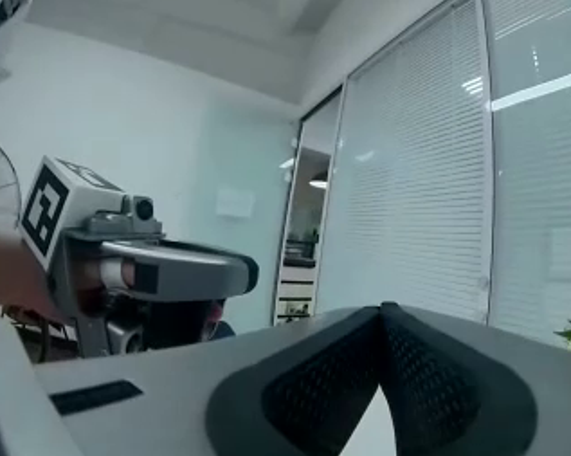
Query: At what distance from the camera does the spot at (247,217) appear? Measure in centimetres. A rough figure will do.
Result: 240
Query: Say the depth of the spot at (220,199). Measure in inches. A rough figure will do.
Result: 92
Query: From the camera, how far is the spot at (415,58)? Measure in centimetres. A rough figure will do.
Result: 99
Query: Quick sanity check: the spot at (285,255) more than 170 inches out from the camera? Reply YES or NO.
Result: NO
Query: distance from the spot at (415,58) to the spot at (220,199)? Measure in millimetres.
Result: 1827
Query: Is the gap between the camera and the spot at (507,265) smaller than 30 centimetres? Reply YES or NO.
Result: NO
